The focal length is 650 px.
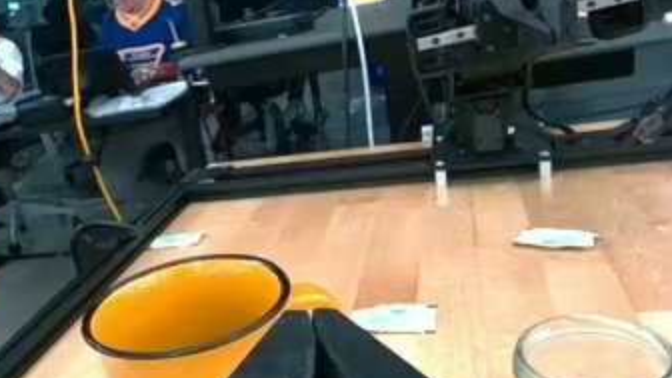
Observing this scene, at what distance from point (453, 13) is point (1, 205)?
3.536 m

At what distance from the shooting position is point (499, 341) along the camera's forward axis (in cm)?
45.0

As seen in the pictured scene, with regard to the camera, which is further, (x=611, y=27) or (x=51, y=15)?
(x=51, y=15)

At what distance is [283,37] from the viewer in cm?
118.1

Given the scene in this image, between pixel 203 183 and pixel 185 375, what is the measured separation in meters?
0.585

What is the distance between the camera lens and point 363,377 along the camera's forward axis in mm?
79

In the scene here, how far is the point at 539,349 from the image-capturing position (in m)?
0.355

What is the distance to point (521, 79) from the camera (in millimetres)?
719

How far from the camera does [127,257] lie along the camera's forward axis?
66.3 centimetres

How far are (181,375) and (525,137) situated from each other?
566mm

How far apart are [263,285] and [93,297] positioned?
0.289 metres

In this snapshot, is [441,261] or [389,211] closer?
[441,261]

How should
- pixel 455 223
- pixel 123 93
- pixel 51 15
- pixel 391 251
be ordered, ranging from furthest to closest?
pixel 51 15, pixel 123 93, pixel 455 223, pixel 391 251

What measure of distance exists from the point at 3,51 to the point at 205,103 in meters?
2.079

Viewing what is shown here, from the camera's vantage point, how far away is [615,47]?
110.5cm

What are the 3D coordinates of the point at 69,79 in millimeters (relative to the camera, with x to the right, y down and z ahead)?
(-987, -409, 2297)

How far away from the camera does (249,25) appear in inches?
48.16

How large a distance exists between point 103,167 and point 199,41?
55.79 inches

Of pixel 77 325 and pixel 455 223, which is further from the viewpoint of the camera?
pixel 455 223

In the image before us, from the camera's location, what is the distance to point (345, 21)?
1143mm

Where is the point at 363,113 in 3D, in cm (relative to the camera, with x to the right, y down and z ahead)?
(4.1, -13.2, 117.2)

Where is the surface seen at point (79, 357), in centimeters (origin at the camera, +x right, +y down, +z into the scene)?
(-20.6, 13.4, 48.7)

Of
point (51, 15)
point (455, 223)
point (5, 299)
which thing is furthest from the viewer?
point (51, 15)
